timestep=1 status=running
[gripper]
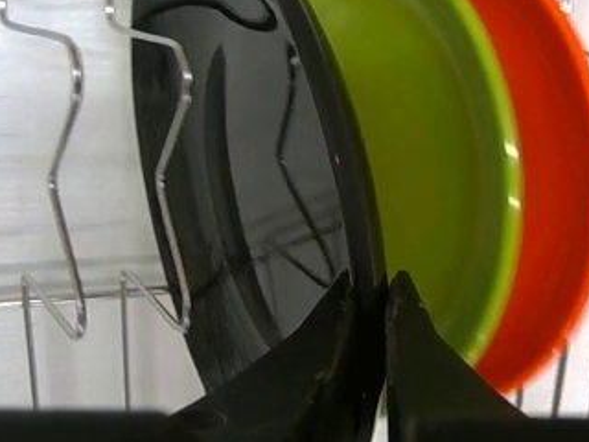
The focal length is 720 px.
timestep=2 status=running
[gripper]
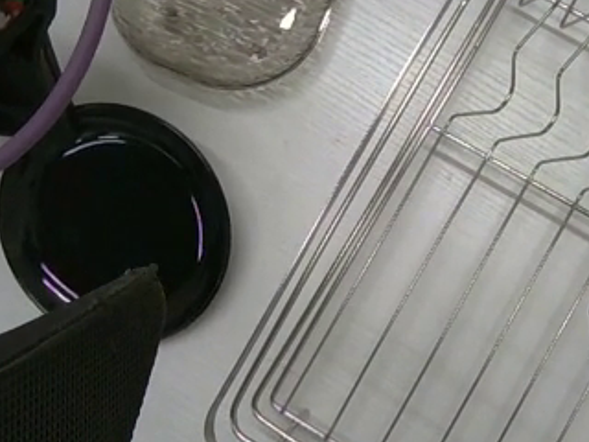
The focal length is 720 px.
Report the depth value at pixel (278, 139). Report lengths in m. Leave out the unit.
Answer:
0.476
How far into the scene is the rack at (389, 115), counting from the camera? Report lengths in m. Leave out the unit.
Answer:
0.465
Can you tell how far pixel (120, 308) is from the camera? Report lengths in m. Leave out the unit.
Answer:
0.134
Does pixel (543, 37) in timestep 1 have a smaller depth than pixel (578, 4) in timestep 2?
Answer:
Yes.
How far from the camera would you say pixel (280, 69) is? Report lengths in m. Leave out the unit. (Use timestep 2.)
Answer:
0.477
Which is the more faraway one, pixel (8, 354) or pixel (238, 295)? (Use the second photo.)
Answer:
pixel (238, 295)
